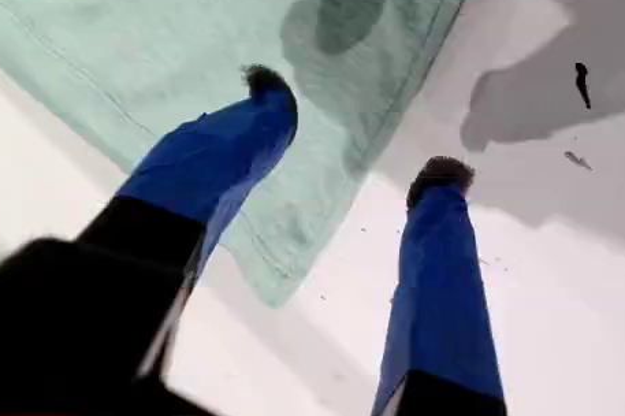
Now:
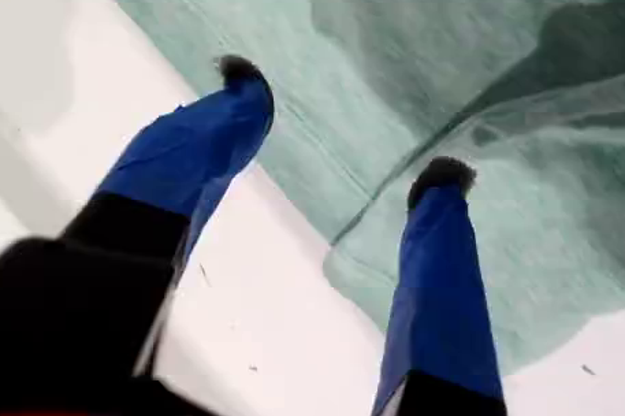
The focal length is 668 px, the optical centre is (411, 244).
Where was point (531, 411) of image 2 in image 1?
[352, 322]
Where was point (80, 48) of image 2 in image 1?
out of view
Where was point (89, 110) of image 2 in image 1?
out of view
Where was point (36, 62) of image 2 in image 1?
out of view
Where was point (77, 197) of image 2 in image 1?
out of view
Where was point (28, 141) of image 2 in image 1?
out of view
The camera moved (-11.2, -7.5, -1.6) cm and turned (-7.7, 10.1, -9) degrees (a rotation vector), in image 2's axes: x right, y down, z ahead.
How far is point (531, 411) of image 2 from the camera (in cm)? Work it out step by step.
Same point in image 1: (352, 322)
Lens distortion: small
With the camera's turn undone = (352, 322) rotated by (7.7, -10.1, 9) degrees = (226, 213)
Shift in x = 226 - 531 = -305 px
Pixels from centre = 226 - 411 = -185 px
Depth = (focal length * move right - pixels from centre * move ahead) / shift = (668 * (-11.2) - (-185) * (-1.6)) / (-305) = (-7481.6 - 296) / (-305) = -7777.6 / (-305) = 25.5 cm
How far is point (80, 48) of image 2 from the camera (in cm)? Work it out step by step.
Same point in image 1: out of view, so can't triangulate
Estimated depth ~ 25.8 cm
